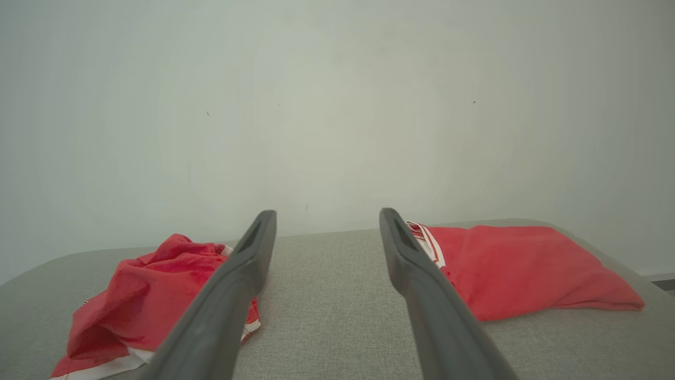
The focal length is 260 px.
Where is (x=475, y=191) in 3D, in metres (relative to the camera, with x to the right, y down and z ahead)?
(0.322, 0.002, 0.608)

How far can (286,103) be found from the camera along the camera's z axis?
1.935ft

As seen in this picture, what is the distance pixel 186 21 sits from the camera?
56.6 centimetres

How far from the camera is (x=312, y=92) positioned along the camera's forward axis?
581 millimetres

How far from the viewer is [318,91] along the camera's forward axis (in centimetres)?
58.0

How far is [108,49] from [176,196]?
1.176 ft

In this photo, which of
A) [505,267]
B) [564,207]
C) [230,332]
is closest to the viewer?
[230,332]

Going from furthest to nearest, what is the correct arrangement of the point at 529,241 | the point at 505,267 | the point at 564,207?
the point at 564,207
the point at 529,241
the point at 505,267

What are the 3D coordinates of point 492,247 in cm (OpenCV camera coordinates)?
(19.6, 7.3, 32.3)

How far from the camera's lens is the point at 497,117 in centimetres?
56.5

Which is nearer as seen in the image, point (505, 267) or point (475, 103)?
point (505, 267)

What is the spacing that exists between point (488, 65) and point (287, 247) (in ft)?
1.769

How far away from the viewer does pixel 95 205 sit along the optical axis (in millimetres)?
689

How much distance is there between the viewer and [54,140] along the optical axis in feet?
2.134

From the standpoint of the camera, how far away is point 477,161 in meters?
0.591

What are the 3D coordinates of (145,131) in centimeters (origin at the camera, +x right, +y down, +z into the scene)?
(-45.8, -14.1, 62.7)

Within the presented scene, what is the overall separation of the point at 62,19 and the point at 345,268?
83.8 cm

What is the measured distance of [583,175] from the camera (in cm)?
57.8

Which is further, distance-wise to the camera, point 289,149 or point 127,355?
point 289,149

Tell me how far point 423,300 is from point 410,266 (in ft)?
0.043

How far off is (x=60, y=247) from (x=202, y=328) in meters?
1.055

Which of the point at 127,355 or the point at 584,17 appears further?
the point at 584,17

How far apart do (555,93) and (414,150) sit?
30.9cm
